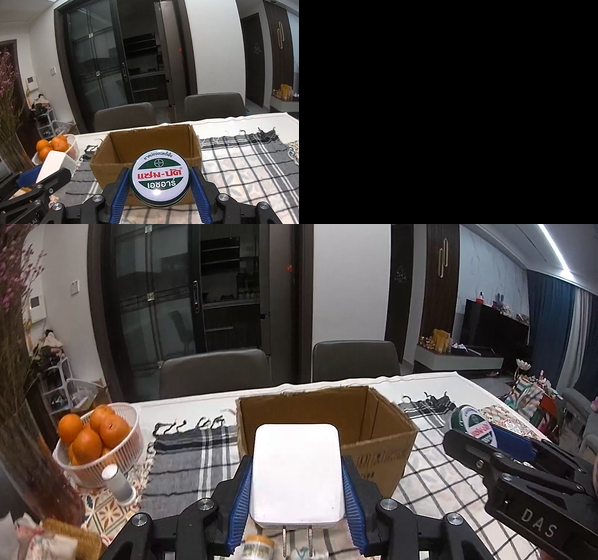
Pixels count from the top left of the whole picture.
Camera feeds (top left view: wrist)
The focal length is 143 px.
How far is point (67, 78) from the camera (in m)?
1.429
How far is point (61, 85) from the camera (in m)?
1.434
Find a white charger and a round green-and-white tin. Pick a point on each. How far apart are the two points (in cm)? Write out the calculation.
White charger: pixel (54, 164), depth ≈ 13.2 cm
Round green-and-white tin: pixel (159, 180), depth ≈ 10.3 cm
Offset across the image ≈ 12.4 cm
Depth offset = 13.2 - 10.3 = 2.9 cm
Distance = sqrt(offset across the image^2 + depth offset^2) = sqrt(12.4^2 + 2.9^2) = 12.7 cm
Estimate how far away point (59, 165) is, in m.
0.129
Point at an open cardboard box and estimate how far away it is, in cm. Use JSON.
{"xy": [120, 150], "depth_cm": 41.5}
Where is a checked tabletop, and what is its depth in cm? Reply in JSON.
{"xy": [250, 182], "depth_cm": 32.8}
